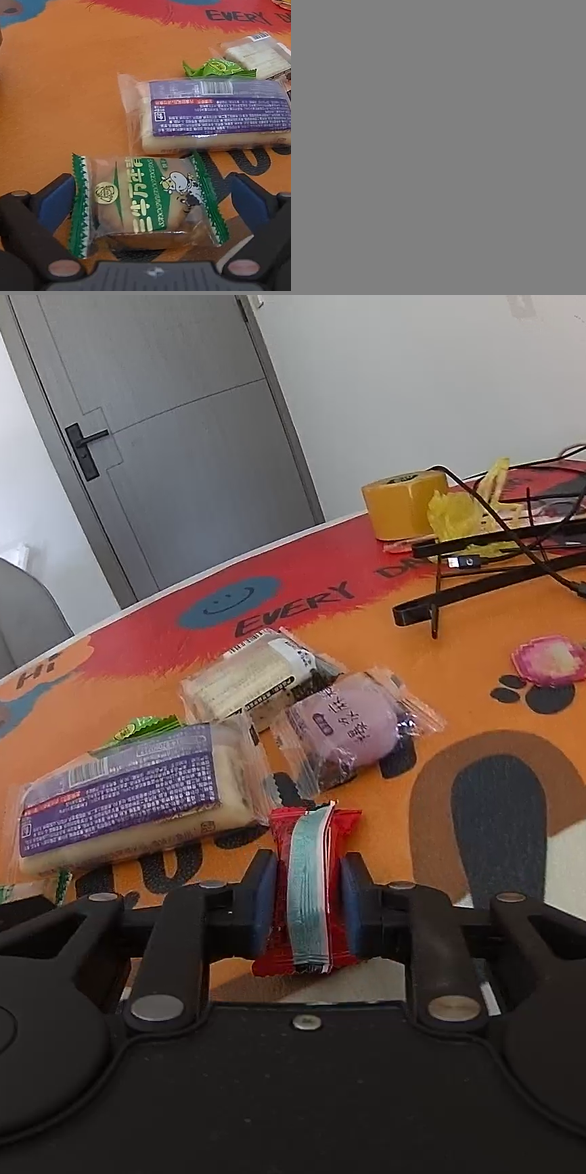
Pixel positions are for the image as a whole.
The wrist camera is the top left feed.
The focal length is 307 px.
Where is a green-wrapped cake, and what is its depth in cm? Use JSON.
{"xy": [145, 202], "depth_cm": 13.5}
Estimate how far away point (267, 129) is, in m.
0.191
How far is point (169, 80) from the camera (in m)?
0.200
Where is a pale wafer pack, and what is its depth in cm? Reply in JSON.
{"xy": [262, 55], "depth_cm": 25.4}
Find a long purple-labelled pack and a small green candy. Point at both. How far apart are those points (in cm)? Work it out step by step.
Long purple-labelled pack: at (219, 114), depth ≈ 18.9 cm
Small green candy: at (215, 68), depth ≈ 22.0 cm
Gap in the image plane ≈ 3.3 cm
Depth gap = 22.0 - 18.9 = 3.1 cm
Straight-line distance = √(gap in the image plane² + depth gap²) = √(3.3² + 3.1²) = 4.5 cm
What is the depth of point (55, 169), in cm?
17.9
